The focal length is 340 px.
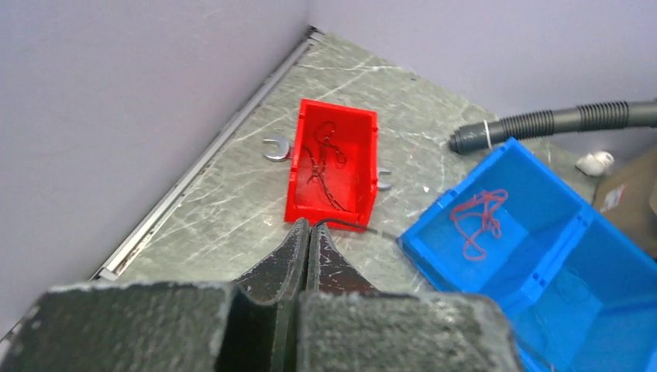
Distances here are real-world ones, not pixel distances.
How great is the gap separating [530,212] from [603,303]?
0.178 meters

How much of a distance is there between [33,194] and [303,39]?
1.990ft

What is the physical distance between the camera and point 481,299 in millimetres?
34

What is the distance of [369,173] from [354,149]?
0.101 metres

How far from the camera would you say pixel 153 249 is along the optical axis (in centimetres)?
44.4

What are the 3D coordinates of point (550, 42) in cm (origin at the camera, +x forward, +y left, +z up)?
(58.0, -39.1, 25.6)

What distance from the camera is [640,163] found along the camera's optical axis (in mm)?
573

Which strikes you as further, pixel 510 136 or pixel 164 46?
pixel 510 136

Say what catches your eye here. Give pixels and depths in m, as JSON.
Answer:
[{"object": "red bin", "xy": [298, 210], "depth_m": 0.467}, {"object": "wrench", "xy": [283, 149], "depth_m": 0.558}]

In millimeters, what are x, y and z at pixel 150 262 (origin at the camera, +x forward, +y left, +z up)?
(436, 232, -97)

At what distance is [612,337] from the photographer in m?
0.463

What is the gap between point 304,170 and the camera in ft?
1.771

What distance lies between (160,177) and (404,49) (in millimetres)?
537

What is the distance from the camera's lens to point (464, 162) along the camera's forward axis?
630mm

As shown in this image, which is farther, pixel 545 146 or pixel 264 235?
pixel 545 146

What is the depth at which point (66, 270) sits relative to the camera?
1.294 ft

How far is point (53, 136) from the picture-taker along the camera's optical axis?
0.294 meters

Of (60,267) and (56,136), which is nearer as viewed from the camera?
(56,136)
